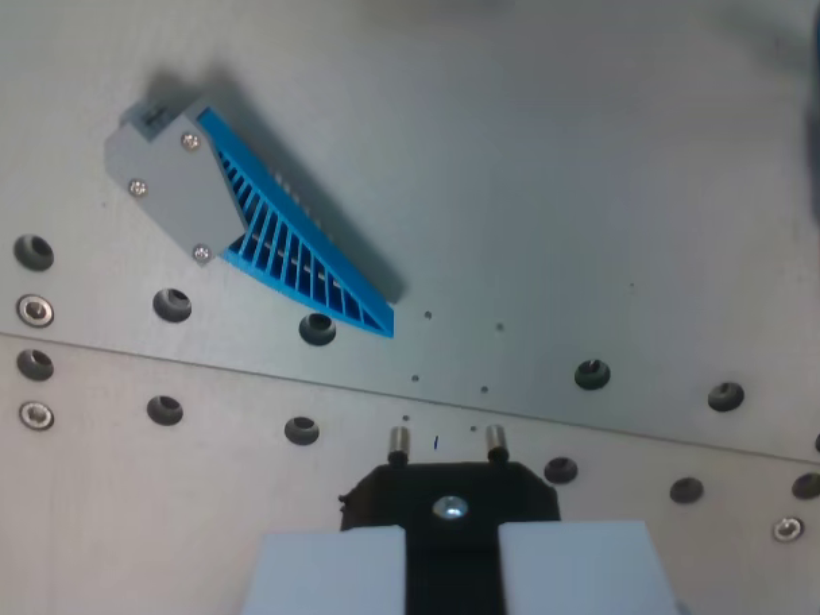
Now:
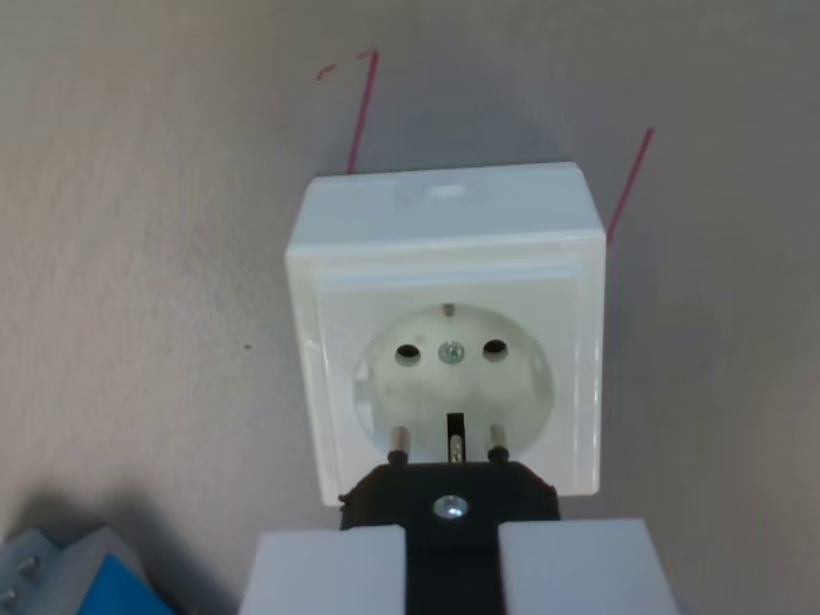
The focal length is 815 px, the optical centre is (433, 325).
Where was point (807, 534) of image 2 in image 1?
[680, 57]
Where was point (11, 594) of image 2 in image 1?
[151, 121]
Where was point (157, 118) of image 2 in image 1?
out of view
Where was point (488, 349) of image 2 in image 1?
out of view
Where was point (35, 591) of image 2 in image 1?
[166, 122]
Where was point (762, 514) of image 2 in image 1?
[647, 42]
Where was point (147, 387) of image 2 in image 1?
out of view
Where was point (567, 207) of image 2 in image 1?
out of view
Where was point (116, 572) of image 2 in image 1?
[216, 120]
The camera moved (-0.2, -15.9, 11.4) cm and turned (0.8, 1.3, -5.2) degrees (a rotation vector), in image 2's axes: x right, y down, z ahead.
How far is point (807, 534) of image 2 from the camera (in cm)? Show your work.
In image 1: (680, 57)
Lens distortion: small
Without the rotation = (680, 57) rotated by (-0.8, -1.3, 5.2) degrees = (681, 94)
Shift in y = 94 − 534 = -440 px
Pixels from centre = 94 − 325 = -231 px
Depth = (focal length × move down − pixels from centre × move ahead) ÷ shift = (815 × (-15.9) − (-231) × 11.4) ÷ (-440) = (-12958.5 − (-2633.4)) ÷ (-440) = -10325.1 ÷ (-440) = 23.5 cm
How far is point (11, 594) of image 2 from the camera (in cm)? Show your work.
In image 1: (151, 121)
Lens distortion: small
Without the rotation = (151, 121) rotated by (-0.8, -1.3, 5.2) degrees = (151, 106)
Shift in y = 106 − 594 = -488 px
Pixels from centre = 106 − 325 = -219 px
Depth = (focal length × move down − pixels from centre × move ahead) ÷ shift = (815 × (-15.9) − (-219) × 11.4) ÷ (-488) = (-12958.5 − (-2496.6)) ÷ (-488) = -10461.9 ÷ (-488) = 21.4 cm
